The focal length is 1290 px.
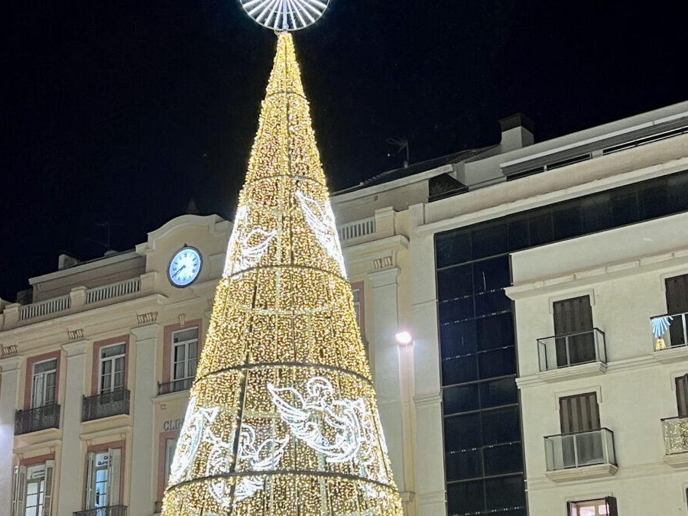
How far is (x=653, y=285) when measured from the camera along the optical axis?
108 feet

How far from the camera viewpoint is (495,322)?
35.0 metres

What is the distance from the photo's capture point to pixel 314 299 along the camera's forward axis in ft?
77.9

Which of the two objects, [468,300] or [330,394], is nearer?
[330,394]

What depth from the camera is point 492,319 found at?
35013 mm

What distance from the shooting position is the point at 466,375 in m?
34.8

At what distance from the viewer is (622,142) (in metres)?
36.7

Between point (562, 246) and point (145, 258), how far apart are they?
593 inches

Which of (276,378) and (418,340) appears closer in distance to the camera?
(276,378)

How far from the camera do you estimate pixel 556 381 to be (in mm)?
33278

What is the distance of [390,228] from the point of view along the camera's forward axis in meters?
37.4

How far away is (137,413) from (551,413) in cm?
1332

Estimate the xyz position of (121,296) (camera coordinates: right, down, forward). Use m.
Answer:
(-7.19, 1.23, 41.74)

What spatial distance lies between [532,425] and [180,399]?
11.3 meters

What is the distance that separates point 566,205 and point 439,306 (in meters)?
4.45

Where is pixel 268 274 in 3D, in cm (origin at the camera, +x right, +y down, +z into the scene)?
(-139, 31, 2391)

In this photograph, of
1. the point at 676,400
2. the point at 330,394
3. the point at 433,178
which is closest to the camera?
the point at 330,394

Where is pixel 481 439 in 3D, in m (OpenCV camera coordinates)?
(3.61, 4.76, 33.95)

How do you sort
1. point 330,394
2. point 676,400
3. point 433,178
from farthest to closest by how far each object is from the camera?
1. point 433,178
2. point 676,400
3. point 330,394

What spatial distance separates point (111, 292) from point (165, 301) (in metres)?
2.50

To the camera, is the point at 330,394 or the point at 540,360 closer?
the point at 330,394

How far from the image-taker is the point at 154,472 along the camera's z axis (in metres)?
38.5

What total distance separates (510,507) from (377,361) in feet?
18.9
